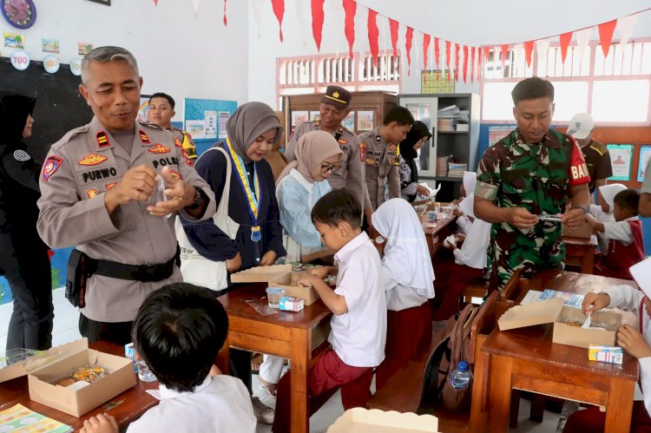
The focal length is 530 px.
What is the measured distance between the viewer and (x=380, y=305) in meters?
2.38

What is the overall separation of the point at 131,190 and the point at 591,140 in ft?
14.5

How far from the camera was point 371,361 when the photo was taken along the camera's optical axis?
2336 millimetres

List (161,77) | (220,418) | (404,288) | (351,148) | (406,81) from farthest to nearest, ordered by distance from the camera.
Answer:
(406,81) > (161,77) > (351,148) > (404,288) > (220,418)

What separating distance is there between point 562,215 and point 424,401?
3.50ft

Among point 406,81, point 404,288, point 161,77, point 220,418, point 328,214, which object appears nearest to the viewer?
point 220,418

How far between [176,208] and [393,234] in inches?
66.8

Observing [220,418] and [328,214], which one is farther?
[328,214]

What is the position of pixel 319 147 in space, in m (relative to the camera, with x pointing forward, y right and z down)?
(3.17, -0.03, -0.41)

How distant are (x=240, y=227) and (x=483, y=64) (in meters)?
6.19

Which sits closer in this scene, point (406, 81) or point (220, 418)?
point (220, 418)

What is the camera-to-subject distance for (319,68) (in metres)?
9.02

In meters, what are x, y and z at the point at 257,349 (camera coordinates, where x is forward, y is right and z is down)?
(2.22, -0.29, 0.56)

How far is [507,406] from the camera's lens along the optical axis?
1.83m

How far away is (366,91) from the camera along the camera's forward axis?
7.51m

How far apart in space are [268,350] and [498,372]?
907mm

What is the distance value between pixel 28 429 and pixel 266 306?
109 centimetres

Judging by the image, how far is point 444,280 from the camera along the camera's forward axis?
13.7 ft

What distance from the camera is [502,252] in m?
2.71

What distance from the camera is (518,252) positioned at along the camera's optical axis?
8.73ft

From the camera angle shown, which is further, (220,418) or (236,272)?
(236,272)

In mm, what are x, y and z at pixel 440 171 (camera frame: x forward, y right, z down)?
(7586, 1641, -644)

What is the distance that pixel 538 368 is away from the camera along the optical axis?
1.78 m
